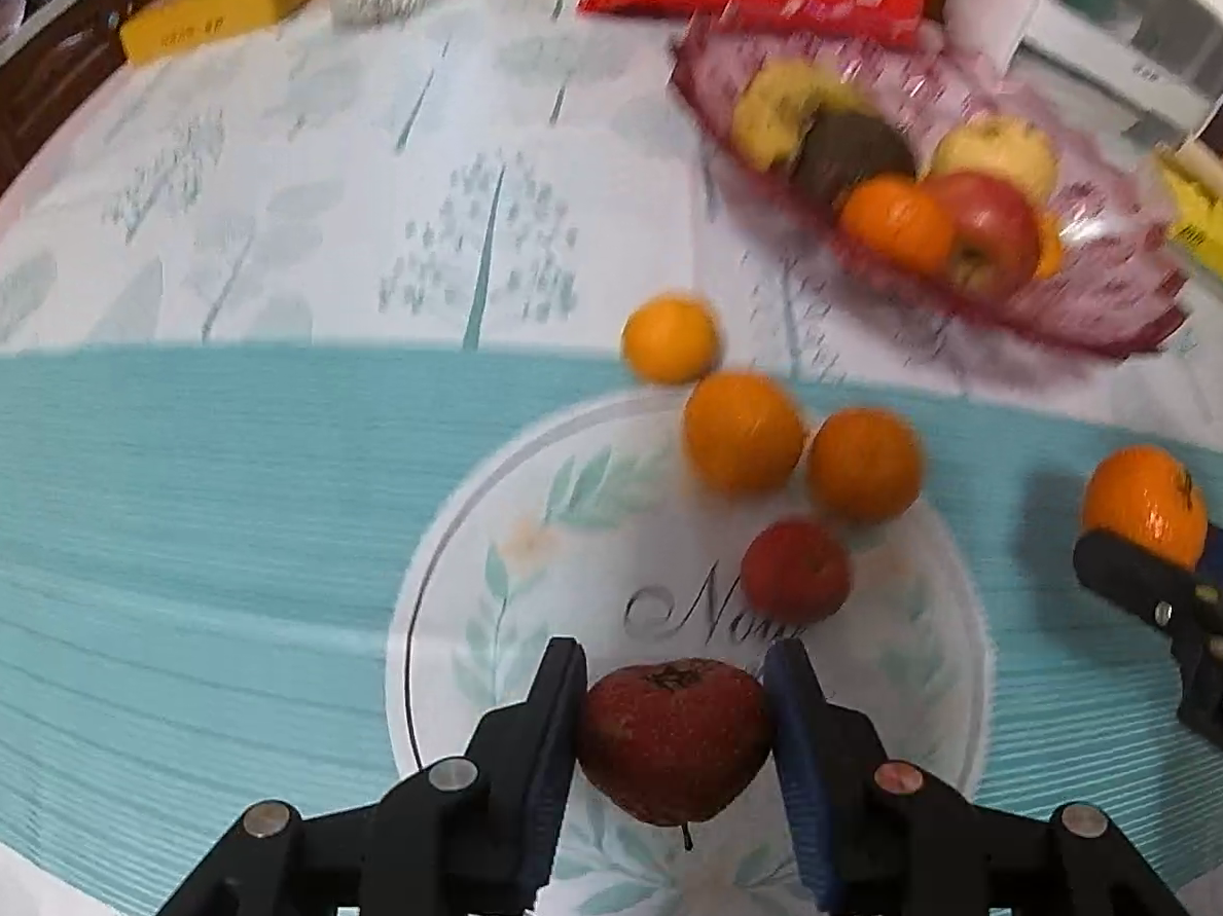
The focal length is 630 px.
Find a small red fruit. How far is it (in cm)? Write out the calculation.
Pixel: (797, 570)
Opposite edges: (757, 535), (834, 612)
Apparent span = √((834 - 757)² + (612 - 535)²) = 109 px
True span ≈ 3.3 cm
Distance from the camera = focal length · true span / apparent span = 630 · 3.3 / 109 = 19.1 cm
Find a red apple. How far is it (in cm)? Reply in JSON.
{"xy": [997, 226], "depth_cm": 22.3}
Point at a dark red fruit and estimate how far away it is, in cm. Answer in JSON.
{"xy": [671, 741], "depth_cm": 9.8}
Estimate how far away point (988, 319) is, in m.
0.181
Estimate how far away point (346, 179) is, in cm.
26.3
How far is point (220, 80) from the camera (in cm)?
30.4
